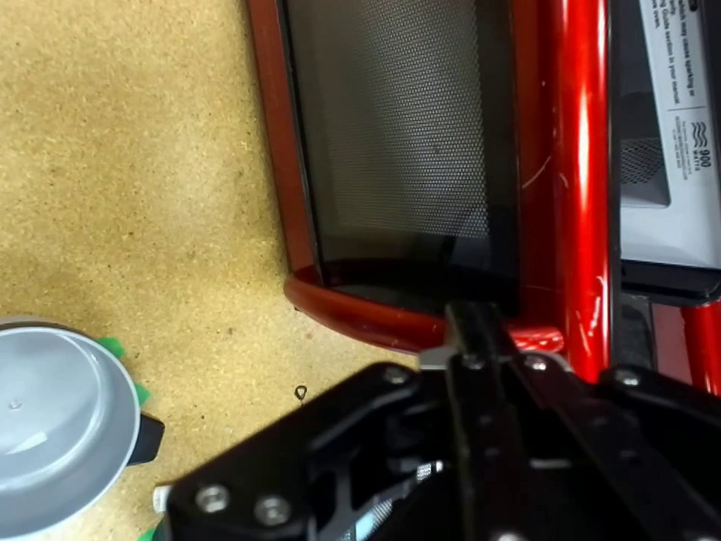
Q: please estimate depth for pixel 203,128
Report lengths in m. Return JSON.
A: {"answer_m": 0.417}
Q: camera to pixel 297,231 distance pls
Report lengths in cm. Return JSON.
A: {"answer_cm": 43.3}
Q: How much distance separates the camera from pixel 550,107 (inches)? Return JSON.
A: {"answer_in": 8.8}
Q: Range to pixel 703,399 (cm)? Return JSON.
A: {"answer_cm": 11.0}
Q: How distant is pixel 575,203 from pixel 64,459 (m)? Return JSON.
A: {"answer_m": 0.362}
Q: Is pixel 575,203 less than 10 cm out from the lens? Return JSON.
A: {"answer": false}
